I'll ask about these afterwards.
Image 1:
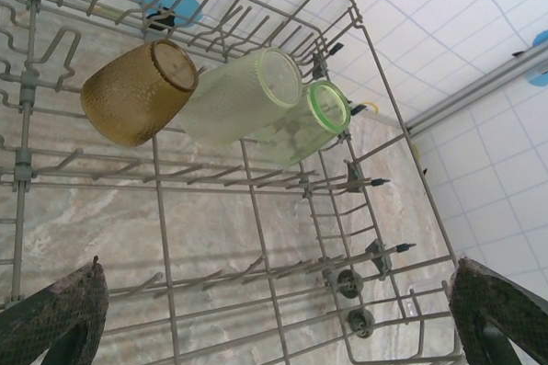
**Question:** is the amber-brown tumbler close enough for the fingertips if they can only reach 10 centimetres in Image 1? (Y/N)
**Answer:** N

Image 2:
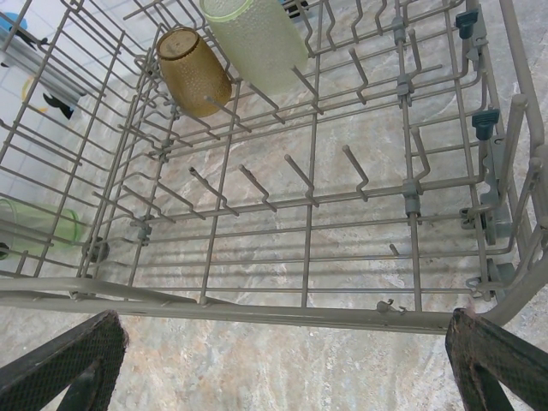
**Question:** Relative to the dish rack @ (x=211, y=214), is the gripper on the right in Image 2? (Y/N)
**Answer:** Y

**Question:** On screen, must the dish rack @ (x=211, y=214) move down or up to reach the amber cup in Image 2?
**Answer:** Up

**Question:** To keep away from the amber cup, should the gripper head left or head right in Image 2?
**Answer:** Right

